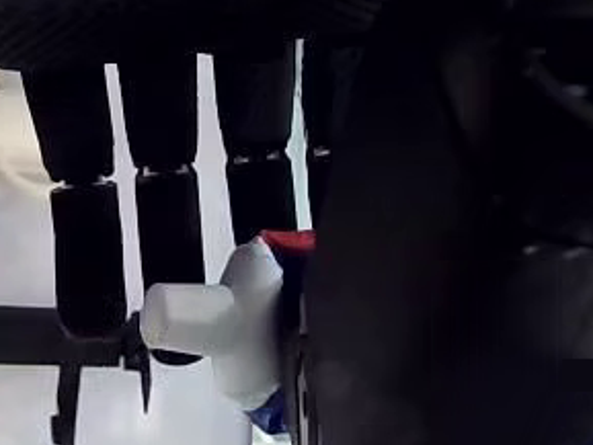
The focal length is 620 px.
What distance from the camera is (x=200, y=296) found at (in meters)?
0.127

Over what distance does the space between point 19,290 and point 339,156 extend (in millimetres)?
594

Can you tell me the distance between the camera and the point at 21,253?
584mm

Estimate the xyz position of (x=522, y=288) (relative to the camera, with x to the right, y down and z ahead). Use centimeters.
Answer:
(1.9, 0.6, 5.6)

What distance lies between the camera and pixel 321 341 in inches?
2.80

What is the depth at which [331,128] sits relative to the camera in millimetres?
125

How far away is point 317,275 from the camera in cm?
6.8

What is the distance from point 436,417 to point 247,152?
8.7cm

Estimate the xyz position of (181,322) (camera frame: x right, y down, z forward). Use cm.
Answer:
(-2.4, 2.1, 12.5)

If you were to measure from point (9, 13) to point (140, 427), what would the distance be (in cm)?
61.1

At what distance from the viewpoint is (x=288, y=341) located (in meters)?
0.123

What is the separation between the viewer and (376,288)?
6.3cm

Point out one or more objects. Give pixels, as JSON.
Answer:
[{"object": "cap", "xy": [220, 318]}]

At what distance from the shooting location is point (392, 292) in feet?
0.203
